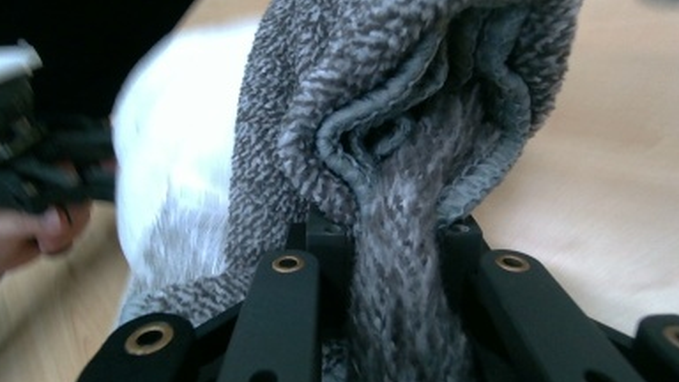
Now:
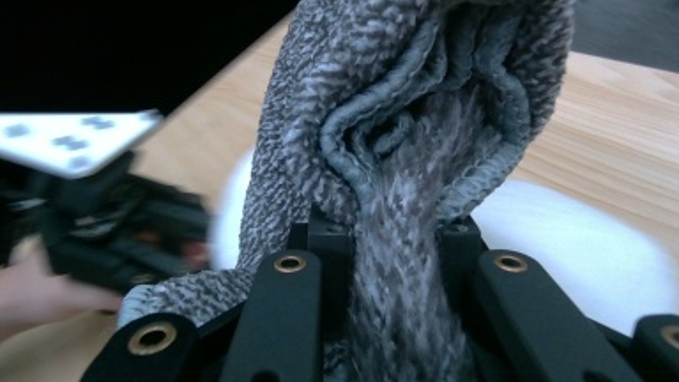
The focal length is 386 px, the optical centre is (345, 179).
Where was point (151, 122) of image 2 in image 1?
[30, 68]
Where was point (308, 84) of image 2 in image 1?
moved
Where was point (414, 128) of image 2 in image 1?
moved
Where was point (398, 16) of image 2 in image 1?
moved
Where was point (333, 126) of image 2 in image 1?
moved
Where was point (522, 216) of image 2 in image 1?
hidden
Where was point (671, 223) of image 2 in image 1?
hidden
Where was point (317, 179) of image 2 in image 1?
moved
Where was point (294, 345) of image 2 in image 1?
on the gripper
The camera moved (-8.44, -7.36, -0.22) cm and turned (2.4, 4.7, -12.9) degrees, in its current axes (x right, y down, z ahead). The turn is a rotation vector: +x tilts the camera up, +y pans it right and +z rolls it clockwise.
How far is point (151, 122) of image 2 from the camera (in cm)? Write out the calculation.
Match in image 1: (30, 68)
Lens distortion: small
Corrected for the turn = (30, 68) rotated by (-2.4, -4.7, 12.9) degrees = (13, 3)
Disparity in x = 13 - 151 = -138 px
Pixels from centre = 13 - 345 = -332 px
Depth = (focal length * move right - pixels from centre * move ahead) / disparity = (386 * (-8.44) - (-332) * (-0.22)) / (-138) = (-3257.84 - 73.04) / (-138) = -3330.88 / (-138) = 24.1 cm
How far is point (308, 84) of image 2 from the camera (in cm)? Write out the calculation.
Match in image 1: it moved, so can't triangulate
Depth: about 7.5 cm
